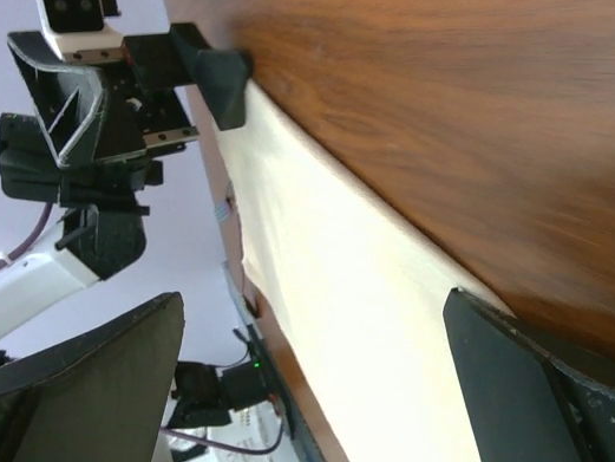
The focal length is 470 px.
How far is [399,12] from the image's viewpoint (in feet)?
0.453

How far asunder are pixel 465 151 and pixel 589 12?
0.159ft

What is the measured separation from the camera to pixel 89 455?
8.9cm

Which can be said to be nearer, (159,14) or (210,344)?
(159,14)

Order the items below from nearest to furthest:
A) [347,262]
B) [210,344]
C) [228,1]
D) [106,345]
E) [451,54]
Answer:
[106,345], [451,54], [347,262], [228,1], [210,344]

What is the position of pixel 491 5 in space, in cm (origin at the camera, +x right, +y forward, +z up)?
(4.2, 10.4, 5.1)

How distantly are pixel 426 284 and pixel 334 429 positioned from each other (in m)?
0.267

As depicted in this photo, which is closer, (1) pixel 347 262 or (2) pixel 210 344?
(1) pixel 347 262

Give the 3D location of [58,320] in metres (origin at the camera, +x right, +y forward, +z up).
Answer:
(-0.444, 0.829, -0.160)

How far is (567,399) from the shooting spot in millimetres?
77

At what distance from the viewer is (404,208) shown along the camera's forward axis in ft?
0.555

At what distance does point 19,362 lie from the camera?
3.40 inches

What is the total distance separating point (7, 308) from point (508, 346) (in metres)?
0.479

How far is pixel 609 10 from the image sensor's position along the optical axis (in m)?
0.080

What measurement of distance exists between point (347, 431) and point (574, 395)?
0.295 metres

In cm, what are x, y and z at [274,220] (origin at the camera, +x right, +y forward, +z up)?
(-2.6, 37.2, 0.8)

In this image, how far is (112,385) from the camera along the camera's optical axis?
0.099 m

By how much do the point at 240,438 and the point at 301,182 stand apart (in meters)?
0.940

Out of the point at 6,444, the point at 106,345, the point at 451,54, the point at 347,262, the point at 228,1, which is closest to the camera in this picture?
the point at 6,444

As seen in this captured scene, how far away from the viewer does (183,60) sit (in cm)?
37.8

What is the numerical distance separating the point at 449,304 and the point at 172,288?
31.99 inches

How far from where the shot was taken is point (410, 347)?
7.62 inches

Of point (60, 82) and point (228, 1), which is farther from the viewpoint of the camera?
point (228, 1)
